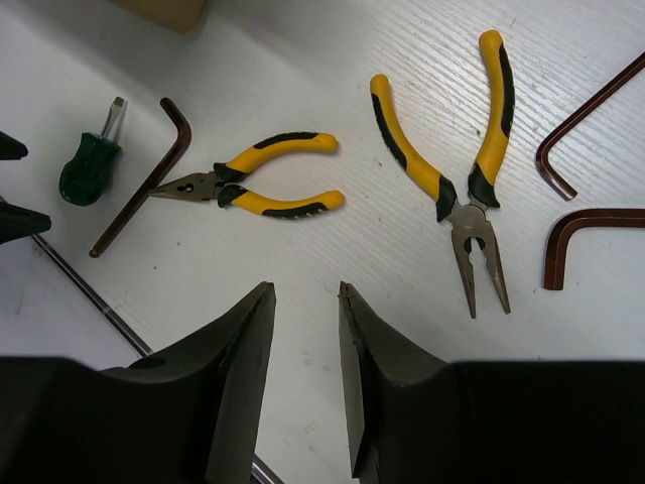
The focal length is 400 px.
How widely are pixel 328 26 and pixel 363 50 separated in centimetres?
3.0

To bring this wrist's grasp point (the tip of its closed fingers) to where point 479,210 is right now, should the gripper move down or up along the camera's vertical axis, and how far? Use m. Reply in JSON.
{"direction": "up", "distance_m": 0.038}

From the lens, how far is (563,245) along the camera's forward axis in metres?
0.22

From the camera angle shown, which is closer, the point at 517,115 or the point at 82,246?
the point at 517,115

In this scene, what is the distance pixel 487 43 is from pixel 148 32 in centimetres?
25.6

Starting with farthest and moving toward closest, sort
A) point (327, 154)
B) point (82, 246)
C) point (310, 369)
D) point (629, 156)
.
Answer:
point (82, 246), point (310, 369), point (327, 154), point (629, 156)

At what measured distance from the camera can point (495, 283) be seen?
23.3 cm

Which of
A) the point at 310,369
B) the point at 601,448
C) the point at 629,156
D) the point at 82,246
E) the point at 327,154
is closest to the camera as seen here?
the point at 601,448

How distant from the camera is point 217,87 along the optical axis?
11.59 inches

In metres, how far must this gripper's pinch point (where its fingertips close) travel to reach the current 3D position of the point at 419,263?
0.13

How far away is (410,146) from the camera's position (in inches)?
9.42

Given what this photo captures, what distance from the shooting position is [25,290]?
405mm

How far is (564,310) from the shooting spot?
0.23m

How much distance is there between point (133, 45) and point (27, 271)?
25.4cm

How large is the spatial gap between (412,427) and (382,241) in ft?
0.71

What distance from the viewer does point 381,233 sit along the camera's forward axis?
261mm

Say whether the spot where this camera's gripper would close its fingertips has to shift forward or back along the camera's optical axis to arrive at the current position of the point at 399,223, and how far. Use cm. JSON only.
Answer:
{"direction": "forward", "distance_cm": 10.7}

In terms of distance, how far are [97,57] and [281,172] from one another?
8.01 inches

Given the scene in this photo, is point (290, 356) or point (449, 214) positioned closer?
point (449, 214)

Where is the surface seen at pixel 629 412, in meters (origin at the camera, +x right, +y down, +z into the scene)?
(0.025, 0.013, 0.031)

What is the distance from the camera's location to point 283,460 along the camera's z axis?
12.35 inches

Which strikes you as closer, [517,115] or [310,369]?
[517,115]

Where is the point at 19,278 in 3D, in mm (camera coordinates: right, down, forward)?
(-316, 32, 406)

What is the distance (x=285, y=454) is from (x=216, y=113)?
0.890 feet

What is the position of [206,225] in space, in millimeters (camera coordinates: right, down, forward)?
(-93, -18, 313)

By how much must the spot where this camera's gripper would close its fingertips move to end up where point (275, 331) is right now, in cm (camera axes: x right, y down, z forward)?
(-3.0, 4.7, 15.2)

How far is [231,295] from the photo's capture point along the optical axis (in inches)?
12.31
